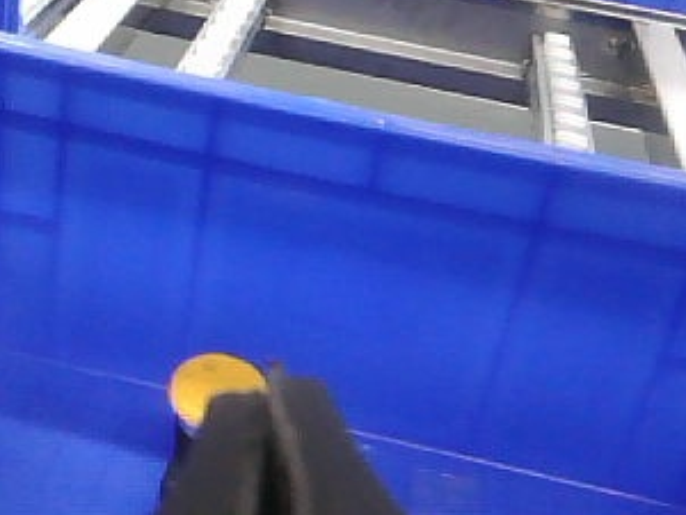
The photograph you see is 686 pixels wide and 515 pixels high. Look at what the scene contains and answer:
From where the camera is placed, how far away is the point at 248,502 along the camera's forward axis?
0.297 ft

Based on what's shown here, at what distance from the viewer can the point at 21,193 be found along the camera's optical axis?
484 mm

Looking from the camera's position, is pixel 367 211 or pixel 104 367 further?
pixel 104 367

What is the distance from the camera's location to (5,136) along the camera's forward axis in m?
0.47

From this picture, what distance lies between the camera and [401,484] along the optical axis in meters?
0.51

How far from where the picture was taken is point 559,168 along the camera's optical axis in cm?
45.3

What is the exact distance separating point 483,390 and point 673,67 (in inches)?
23.68

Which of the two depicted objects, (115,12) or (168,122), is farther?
(115,12)

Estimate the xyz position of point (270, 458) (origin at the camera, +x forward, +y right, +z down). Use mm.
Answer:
(98, -6, 17)

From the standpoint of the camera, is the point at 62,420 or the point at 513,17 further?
the point at 513,17

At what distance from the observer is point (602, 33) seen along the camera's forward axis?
1.12m

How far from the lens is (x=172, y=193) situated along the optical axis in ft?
1.56

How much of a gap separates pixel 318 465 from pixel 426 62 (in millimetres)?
1043

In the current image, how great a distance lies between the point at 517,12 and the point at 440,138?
0.71 metres

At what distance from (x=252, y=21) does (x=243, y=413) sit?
93.8cm

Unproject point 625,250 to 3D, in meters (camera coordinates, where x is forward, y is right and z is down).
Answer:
(0.469, 0.113, -0.003)

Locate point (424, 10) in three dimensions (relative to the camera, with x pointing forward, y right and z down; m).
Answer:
(1.123, 0.082, -0.247)

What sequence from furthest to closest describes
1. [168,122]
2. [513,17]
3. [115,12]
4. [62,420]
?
1. [513,17]
2. [115,12]
3. [62,420]
4. [168,122]

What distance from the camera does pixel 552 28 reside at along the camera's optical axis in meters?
1.12

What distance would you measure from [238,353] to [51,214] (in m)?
0.11

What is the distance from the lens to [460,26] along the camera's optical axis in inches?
44.42

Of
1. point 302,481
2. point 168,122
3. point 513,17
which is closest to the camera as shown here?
point 302,481

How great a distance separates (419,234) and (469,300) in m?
0.04
